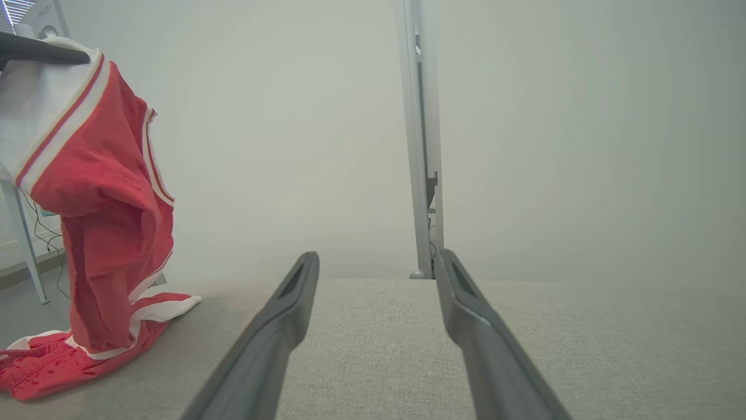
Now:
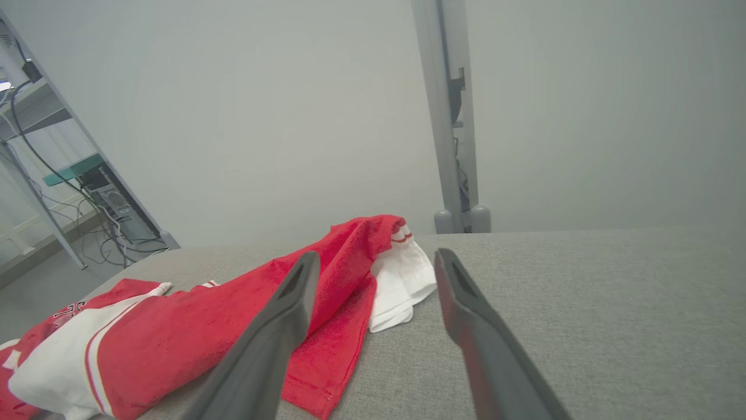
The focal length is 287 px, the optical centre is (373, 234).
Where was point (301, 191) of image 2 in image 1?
[304, 245]
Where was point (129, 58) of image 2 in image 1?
[190, 128]
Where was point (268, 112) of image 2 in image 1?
[293, 183]
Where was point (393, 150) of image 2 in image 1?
[384, 221]
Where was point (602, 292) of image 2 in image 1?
[509, 303]
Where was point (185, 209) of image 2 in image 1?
[192, 250]
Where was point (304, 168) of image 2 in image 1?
[311, 227]
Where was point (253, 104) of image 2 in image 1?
[282, 175]
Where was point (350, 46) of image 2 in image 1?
[363, 150]
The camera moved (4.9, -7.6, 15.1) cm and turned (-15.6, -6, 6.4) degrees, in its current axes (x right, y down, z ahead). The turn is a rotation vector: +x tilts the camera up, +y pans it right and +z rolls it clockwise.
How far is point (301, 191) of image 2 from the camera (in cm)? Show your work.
Match in image 1: (304, 245)
Lens distortion: small
With the camera's turn undone = (304, 245) rotated by (15.6, 6, -6.4) degrees = (331, 172)
Shift in x = 331 - 301 = 30 px
Pixels from centre = 331 - 373 = -42 px
Depth = (focal length * move right - pixels from centre * move ahead) / shift = (287 * 4.9 - (-42) * 15.1) / 30 = (1406.3 - (-634.2)) / 30 = 2040.5 / 30 = 68.0 cm
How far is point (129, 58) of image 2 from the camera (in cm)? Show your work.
Match in image 1: (190, 128)
Lens distortion: too large to triangulate
Estimated depth: about 58.2 cm
